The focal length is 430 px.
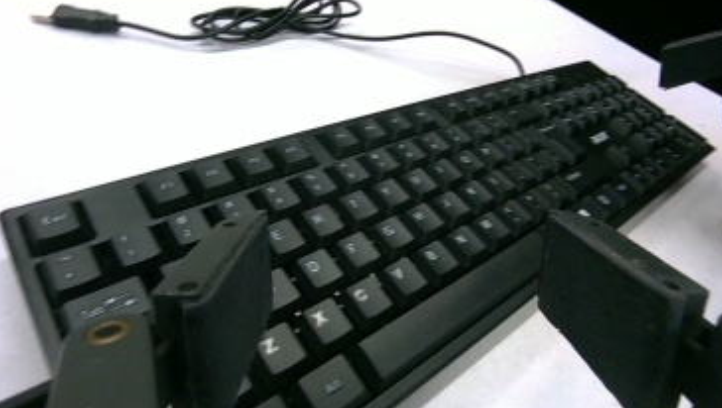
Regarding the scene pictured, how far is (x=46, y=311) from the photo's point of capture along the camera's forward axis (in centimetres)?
13.4

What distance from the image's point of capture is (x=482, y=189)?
0.710 feet

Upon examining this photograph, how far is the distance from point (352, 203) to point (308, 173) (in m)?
0.02

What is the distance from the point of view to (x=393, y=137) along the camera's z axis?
232 millimetres

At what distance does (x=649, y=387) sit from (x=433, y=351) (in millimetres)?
94

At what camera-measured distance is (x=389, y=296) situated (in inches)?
6.58

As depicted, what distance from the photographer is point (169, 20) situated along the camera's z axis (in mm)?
301

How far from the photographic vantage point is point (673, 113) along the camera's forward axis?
0.40 metres

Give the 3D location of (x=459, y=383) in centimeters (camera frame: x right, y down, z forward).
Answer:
(3.8, 7.0, 16.6)

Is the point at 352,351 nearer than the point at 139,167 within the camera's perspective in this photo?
Yes

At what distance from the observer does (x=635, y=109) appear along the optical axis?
0.33 meters

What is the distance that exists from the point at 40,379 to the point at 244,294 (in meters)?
0.10

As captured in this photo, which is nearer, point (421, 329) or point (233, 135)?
point (421, 329)

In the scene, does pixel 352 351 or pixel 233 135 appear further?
pixel 233 135

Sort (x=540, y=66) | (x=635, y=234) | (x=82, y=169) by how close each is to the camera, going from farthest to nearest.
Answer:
(x=540, y=66) > (x=635, y=234) > (x=82, y=169)

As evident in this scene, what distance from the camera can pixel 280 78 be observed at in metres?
0.28

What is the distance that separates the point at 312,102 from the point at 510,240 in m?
0.15

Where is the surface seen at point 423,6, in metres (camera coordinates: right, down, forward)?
(0.063, -0.198, 0.430)

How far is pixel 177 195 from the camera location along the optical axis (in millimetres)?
169

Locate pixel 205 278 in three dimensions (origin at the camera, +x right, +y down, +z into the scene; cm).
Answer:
(-2.6, 1.3, 7.4)

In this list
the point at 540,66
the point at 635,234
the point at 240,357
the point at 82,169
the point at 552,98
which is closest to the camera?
the point at 240,357

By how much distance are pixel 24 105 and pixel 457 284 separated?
223mm
